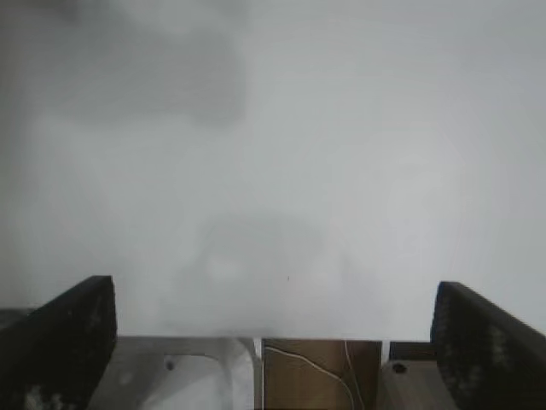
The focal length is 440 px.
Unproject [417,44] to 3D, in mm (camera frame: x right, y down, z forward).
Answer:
(95, -101, 295)

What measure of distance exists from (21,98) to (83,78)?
4.4 cm

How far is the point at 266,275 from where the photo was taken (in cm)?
31.7

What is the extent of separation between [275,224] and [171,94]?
11.5cm

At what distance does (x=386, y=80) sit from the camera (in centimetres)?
29.8

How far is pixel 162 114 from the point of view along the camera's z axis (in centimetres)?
30.1

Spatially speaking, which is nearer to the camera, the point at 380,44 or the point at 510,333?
the point at 510,333

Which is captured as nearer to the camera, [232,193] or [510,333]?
[510,333]

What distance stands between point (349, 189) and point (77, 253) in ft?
0.652

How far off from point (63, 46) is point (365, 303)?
274 mm

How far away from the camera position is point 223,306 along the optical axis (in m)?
0.320

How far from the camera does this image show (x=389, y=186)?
1.010 feet

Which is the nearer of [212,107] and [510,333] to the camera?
[510,333]

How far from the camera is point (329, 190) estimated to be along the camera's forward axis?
0.309 metres

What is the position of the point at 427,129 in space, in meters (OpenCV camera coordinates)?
(0.104, -0.045, 0.302)

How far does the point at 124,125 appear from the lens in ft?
0.991

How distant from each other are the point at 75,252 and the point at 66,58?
134mm

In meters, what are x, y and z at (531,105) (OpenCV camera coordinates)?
(0.173, -0.061, 0.300)

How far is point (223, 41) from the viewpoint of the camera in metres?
0.295

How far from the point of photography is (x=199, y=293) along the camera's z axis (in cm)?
32.0

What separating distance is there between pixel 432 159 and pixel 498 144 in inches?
1.80
